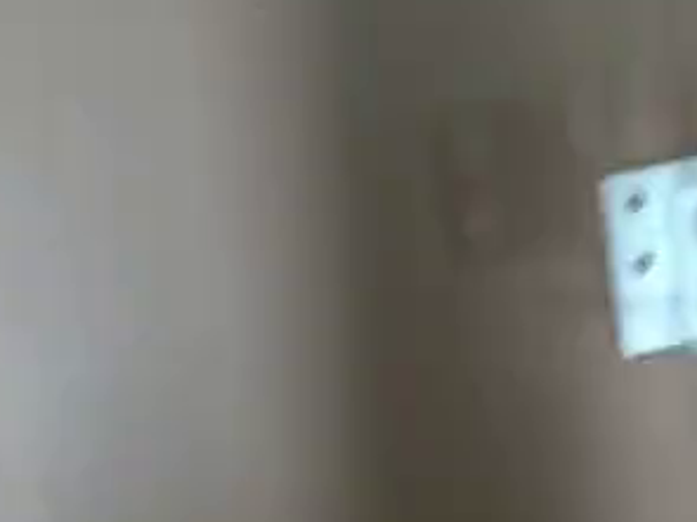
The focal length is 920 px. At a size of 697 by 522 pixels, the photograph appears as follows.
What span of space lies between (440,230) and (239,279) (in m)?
0.108

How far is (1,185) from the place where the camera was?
0.467 meters

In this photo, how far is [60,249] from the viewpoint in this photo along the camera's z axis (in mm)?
474

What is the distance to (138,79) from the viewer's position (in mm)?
466

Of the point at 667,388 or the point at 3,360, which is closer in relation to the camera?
the point at 3,360

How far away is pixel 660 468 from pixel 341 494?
0.186 m

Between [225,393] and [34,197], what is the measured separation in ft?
0.453

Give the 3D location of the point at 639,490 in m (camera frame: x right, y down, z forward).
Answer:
(0.170, 0.134, 0.518)

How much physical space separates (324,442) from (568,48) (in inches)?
9.59

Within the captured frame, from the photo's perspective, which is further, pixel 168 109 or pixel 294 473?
pixel 294 473

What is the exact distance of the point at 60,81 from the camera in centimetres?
46.2

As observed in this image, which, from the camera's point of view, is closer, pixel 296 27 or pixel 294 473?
pixel 296 27

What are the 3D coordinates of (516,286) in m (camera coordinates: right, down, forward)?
(0.091, 0.015, 0.497)

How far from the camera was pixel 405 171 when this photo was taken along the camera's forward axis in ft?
1.584

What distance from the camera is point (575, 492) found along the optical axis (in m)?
0.516

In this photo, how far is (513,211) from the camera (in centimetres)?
49.0

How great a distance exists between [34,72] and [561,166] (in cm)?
26.8

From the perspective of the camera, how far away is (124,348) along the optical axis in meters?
0.484

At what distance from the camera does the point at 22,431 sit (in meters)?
0.485

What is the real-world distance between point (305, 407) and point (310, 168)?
0.418 ft

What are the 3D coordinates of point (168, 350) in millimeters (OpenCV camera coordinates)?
(-94, 48, 486)
